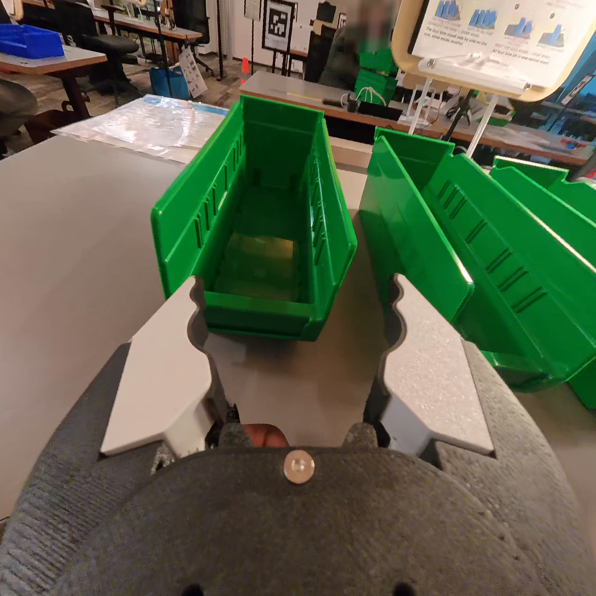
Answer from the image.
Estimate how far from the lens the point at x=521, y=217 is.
20.9 centimetres.
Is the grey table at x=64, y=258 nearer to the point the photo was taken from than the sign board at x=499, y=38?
Yes.
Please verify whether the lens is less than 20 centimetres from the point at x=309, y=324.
Yes.
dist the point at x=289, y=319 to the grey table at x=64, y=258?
21.9 centimetres.
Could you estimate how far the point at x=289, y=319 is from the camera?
16.1 centimetres.
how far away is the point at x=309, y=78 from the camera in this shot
234.7 centimetres.
